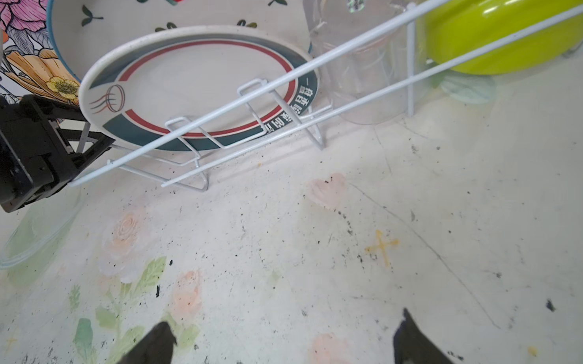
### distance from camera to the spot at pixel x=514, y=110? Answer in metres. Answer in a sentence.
The spot at pixel x=514, y=110 lies at roughly 0.201 metres from the camera.

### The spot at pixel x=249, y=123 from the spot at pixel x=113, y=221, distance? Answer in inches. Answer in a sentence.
The vector from the spot at pixel x=249, y=123 to the spot at pixel x=113, y=221 has a length of 9.9 inches.

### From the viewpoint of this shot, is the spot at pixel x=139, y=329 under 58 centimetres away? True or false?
True.

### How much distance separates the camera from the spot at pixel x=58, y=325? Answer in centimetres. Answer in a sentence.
The spot at pixel x=58, y=325 is at a depth of 33.8 centimetres.

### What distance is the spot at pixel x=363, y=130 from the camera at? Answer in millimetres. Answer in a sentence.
In this image, the depth of the spot at pixel x=363, y=130 is roughly 251 millimetres.

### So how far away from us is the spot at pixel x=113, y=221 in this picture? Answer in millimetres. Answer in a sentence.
The range from the camera to the spot at pixel x=113, y=221 is 368 millimetres.

